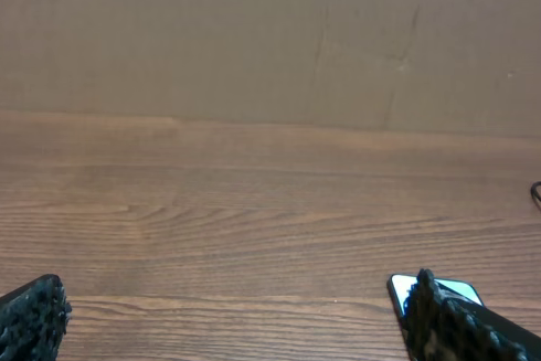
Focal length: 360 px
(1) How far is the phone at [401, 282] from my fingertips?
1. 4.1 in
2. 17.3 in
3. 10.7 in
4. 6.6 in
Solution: 3. 10.7 in
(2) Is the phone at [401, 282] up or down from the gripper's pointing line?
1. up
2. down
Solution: 2. down
